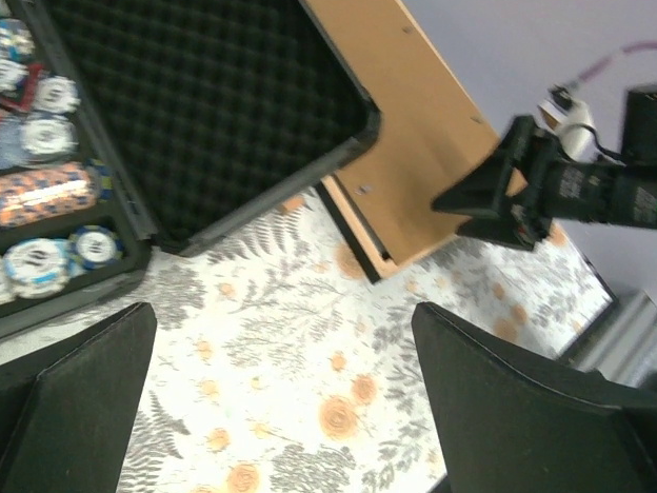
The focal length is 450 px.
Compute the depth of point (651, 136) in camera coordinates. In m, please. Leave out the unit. 0.378
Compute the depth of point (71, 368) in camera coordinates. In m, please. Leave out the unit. 0.087
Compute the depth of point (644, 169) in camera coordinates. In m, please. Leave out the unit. 0.393
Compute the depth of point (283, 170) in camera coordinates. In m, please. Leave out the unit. 0.363
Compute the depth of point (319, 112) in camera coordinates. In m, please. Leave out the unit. 0.364
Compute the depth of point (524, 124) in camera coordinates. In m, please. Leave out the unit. 0.442
